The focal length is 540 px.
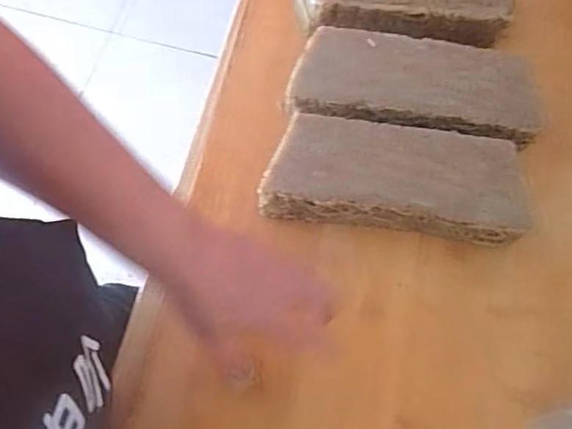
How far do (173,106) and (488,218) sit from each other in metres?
1.210

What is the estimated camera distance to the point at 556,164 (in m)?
0.502

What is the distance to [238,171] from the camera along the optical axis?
511mm

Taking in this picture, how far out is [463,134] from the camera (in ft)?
1.540

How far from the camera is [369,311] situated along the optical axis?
46.9 cm

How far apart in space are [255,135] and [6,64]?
0.873 feet

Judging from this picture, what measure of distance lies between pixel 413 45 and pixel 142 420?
1.322 feet

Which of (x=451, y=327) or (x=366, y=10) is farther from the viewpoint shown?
(x=366, y=10)

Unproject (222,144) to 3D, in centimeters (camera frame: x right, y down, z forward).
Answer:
(-6.1, -6.8, 52.7)

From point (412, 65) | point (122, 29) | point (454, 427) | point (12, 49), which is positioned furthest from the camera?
point (122, 29)

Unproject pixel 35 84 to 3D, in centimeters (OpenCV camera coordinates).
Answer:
(-13.6, -7.1, 29.6)

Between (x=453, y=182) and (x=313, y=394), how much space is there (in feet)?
0.691

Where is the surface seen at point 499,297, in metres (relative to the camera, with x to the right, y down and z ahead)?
(0.188, 0.073, 0.478)

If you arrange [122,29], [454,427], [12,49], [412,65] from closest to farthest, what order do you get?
[12,49] → [454,427] → [412,65] → [122,29]

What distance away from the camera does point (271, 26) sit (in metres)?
0.567

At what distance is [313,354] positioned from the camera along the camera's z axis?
460 millimetres

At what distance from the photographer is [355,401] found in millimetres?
448

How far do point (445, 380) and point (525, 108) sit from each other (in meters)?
0.245

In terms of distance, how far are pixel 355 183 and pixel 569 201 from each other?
208 mm

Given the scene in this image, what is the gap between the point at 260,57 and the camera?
1.832ft

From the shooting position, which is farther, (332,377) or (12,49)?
(332,377)

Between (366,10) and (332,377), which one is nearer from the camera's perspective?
(332,377)

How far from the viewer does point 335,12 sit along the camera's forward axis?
20.47 inches
